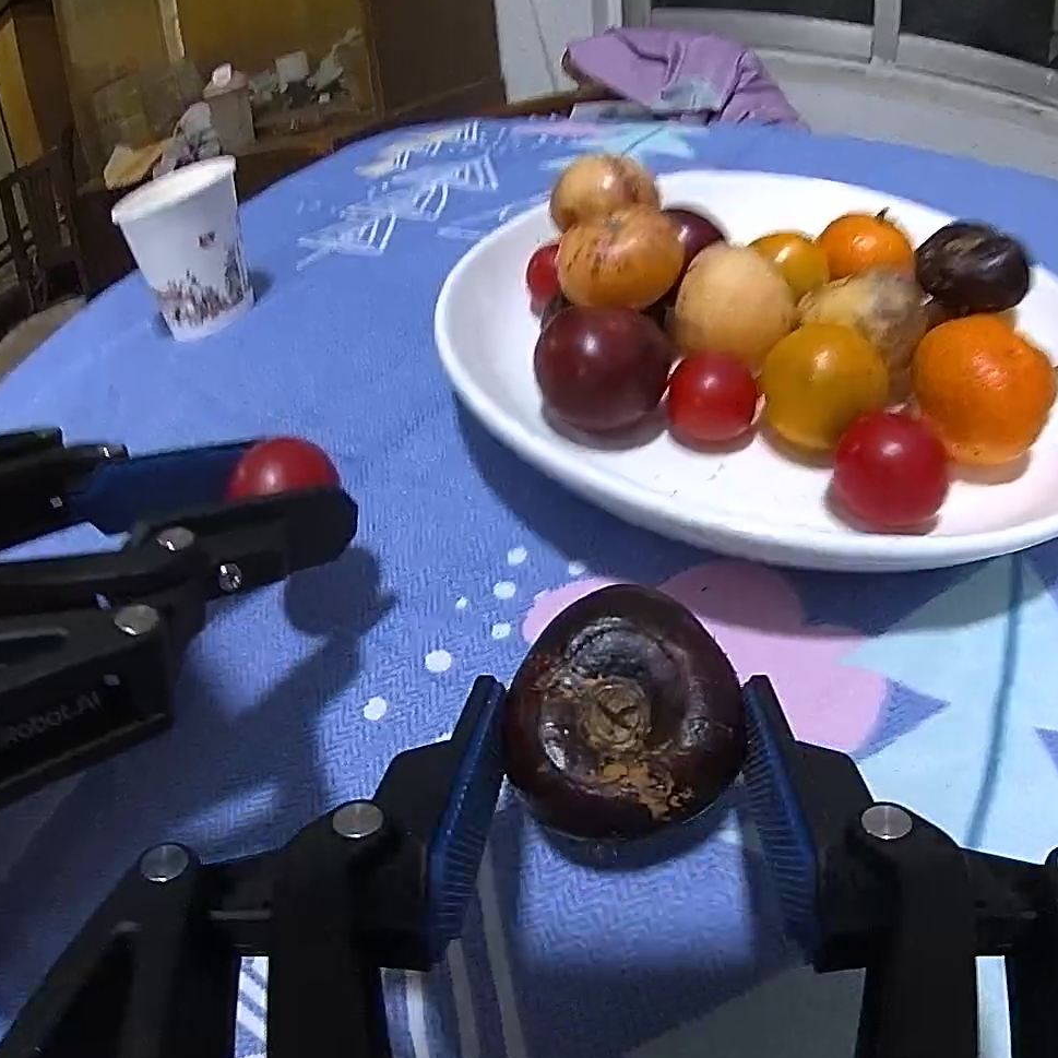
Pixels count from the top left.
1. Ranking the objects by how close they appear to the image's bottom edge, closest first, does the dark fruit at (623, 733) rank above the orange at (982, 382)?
Yes
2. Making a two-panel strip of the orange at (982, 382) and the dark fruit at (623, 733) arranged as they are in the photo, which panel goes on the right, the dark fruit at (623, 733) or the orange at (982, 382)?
The orange
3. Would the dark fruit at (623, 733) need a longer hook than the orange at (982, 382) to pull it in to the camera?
No
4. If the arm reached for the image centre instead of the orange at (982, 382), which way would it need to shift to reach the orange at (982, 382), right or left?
Right
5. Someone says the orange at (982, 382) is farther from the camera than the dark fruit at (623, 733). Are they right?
Yes
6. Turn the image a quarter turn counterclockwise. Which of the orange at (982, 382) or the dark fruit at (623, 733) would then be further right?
The dark fruit
